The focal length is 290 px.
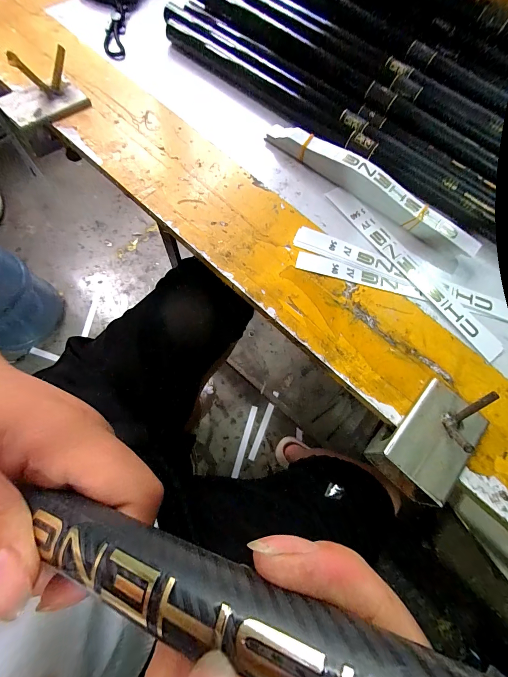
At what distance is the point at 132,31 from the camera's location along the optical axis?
37.3 cm

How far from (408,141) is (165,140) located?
269 mm

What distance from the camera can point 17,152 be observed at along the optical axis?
1130mm

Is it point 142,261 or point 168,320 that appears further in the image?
point 142,261

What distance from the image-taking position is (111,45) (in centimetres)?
36.0

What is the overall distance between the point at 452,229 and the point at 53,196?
55.28 inches

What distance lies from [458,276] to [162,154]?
1.098ft

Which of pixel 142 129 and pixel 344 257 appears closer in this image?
pixel 344 257

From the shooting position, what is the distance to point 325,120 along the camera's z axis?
0.33m

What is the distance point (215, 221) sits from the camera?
0.960ft

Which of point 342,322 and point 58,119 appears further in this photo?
point 58,119

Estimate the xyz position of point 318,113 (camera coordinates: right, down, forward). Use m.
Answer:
(0.074, -0.260, 0.333)

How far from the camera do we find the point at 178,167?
0.31 metres

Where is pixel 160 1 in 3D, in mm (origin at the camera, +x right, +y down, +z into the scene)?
(-122, -438, 376)

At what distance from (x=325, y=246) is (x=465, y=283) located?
14.4cm

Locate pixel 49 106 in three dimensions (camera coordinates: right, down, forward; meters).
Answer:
(-0.224, -0.255, 0.318)

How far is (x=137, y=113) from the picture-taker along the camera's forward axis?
33.2cm

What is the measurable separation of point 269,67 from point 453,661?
4.135 ft

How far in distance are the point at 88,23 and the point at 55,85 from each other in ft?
0.46

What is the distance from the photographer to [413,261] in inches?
11.65

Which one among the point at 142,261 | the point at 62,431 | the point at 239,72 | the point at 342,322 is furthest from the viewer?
the point at 142,261

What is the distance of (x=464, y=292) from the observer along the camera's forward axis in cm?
28.7

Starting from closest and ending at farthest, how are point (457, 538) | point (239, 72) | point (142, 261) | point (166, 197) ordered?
point (166, 197) → point (239, 72) → point (457, 538) → point (142, 261)
